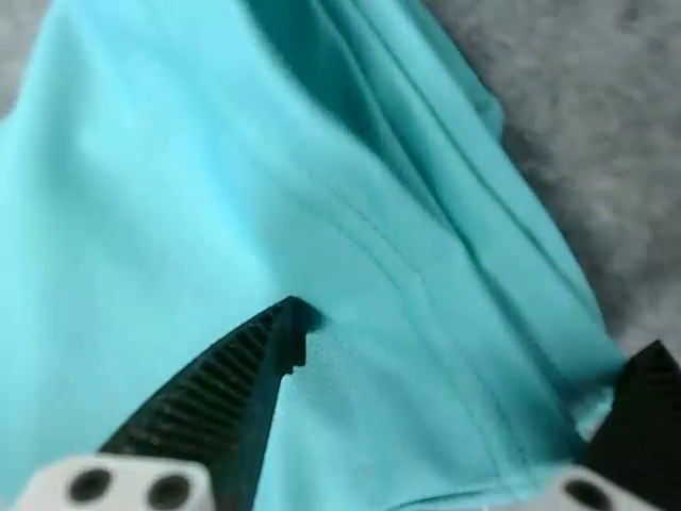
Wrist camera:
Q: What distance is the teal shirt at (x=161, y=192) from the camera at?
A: Approximately 0.125 m.
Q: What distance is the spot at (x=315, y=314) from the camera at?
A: Approximately 0.129 m.
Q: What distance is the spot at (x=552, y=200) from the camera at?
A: Approximately 0.116 m.
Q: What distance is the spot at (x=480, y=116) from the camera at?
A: Approximately 0.103 m.
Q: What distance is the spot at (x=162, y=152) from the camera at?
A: Approximately 0.121 m.
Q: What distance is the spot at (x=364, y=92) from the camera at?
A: Approximately 0.105 m.
